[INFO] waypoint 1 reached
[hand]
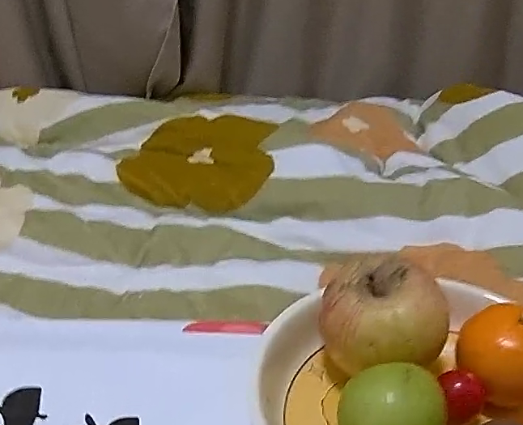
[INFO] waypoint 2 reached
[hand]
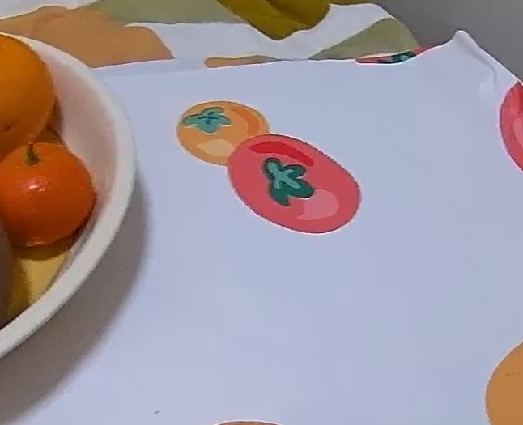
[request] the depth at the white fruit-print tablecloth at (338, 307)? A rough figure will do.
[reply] Its depth is about 230 millimetres.
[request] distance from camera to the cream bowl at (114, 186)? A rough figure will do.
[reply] Depth: 203 millimetres.
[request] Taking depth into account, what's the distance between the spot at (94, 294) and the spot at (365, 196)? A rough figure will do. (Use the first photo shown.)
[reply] It comes to 392 millimetres.
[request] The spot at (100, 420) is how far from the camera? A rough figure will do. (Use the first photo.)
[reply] Its depth is about 309 millimetres.
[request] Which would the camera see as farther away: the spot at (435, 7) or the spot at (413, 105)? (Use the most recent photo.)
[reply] That's the spot at (435, 7).
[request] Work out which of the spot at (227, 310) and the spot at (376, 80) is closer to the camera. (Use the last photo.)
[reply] That would be the spot at (227, 310).
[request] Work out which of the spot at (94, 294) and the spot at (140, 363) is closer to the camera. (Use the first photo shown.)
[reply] Closer: the spot at (140, 363)
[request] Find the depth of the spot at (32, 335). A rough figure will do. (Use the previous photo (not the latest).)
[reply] 376 millimetres from the camera.
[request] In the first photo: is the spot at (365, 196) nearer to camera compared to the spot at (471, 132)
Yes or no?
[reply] Yes.
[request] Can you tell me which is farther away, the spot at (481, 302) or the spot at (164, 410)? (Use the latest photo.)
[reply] I'd go with the spot at (481, 302).
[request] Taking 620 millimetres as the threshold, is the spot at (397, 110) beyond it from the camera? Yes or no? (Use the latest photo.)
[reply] No.
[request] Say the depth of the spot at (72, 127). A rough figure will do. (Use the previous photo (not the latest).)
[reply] It's roughly 1138 millimetres from the lens.
